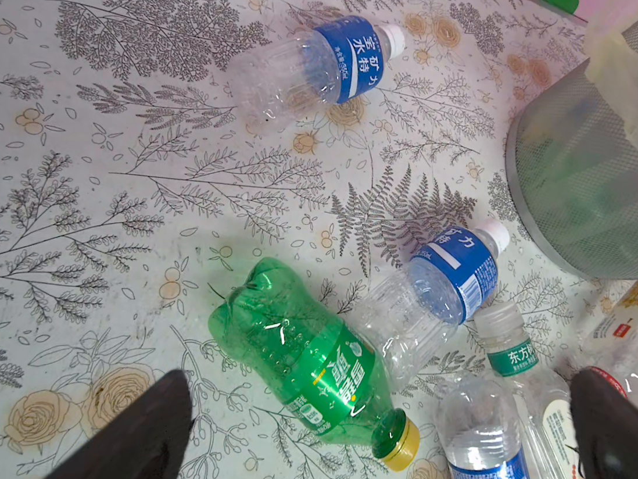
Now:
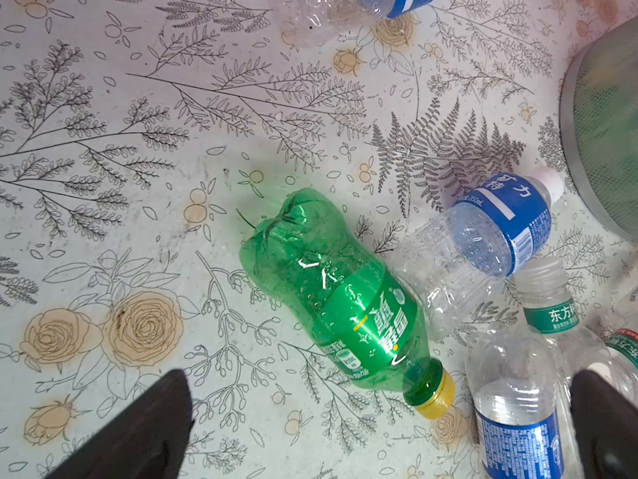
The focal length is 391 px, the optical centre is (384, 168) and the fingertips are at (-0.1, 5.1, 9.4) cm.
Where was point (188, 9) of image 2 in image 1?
[164, 114]
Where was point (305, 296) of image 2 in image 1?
[274, 360]
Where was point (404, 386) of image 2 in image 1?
[371, 440]
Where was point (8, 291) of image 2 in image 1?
out of view
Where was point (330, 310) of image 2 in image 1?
[296, 371]
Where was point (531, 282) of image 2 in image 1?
[489, 327]
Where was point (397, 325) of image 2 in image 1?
[354, 376]
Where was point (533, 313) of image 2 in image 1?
[494, 357]
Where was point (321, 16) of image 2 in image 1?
[275, 110]
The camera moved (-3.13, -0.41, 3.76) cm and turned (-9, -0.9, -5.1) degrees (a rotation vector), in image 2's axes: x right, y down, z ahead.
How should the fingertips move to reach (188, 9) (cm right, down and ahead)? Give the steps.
In image 1: (164, 114)
Lens distortion: small, but non-square pixels can throw off triangulation
Depth ≈ 25.7 cm
Right of the camera ≈ -12.9 cm
Down from the camera ≈ -9.8 cm
Offset = (right, down, depth) − fingertips = (-12.9, -9.8, 25.7) − (-0.1, 5.1, 9.4) = (-12.8, -14.9, 16.3) cm
Between the fingers? no
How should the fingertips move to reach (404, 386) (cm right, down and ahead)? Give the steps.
In image 1: (371, 440)
Lens distortion: small
Without the rotation = (371, 440) rotated by (9, 0.9, 5.1) degrees = (359, 355)
Shift in x = 359 − 404 = -45 px
Pixels from centre = 359 − 384 = -25 px
Depth = (focal length × move right − pixels from centre × move ahead) / shift = (391 × (-3.13) − (-25) × 3.76) / (-45) = (-1223.83 − (-94)) / (-45) = -1129.83 / (-45) = 25.1 cm
Right of the camera ≈ 1.3 cm
Down from the camera ≈ 13.1 cm
Offset = (right, down, depth) − fingertips = (1.3, 13.1, 25.1) − (-0.1, 5.1, 9.4) = (1.4, 8.0, 15.7) cm
Between the fingers? no
